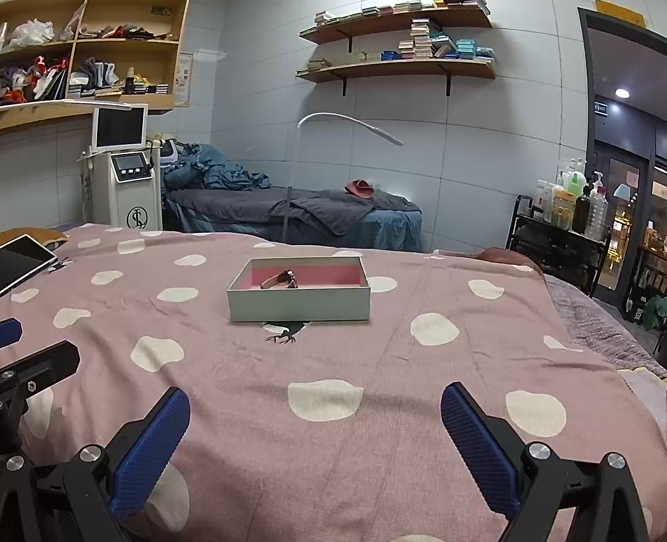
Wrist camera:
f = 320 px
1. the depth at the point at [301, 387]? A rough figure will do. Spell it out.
two hundred seventy-five millimetres
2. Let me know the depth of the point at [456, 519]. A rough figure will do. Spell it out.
one hundred fifty-one millimetres
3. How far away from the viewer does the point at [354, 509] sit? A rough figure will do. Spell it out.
one hundred sixty-three millimetres
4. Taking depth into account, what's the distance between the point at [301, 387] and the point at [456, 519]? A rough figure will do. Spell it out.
one hundred seventy-nine millimetres
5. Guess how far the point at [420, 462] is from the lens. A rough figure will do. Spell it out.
one hundred ninety-eight millimetres
